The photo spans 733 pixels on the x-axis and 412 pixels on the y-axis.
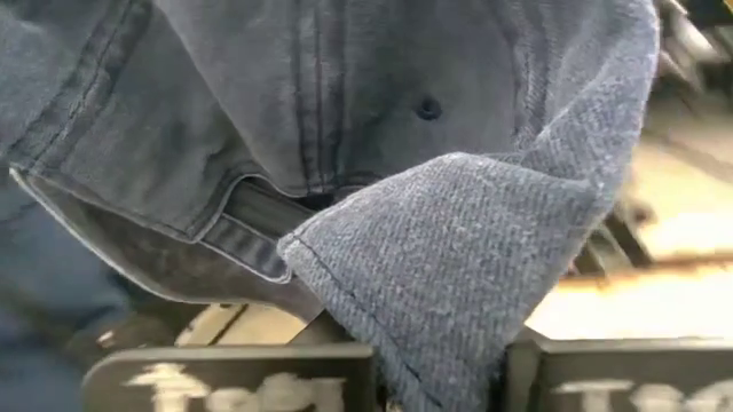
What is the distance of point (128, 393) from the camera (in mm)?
36

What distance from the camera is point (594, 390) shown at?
0.120 ft

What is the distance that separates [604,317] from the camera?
63.3cm

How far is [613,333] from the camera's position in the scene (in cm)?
59.7

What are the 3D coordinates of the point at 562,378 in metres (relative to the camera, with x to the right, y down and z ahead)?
(0.020, 0.017, 0.037)

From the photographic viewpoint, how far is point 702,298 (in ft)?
2.005

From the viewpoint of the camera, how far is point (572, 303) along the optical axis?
0.688 meters

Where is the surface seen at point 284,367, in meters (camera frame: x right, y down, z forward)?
(-0.008, 0.016, 0.036)

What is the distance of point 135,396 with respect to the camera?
36 mm

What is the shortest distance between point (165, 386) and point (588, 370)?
0.136 feet

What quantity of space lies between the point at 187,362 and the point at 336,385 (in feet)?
0.047

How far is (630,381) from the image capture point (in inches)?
1.44

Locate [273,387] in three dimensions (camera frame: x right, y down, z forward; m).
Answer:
(-0.009, 0.018, 0.036)

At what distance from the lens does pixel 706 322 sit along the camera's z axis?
567 millimetres

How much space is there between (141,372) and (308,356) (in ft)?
0.053
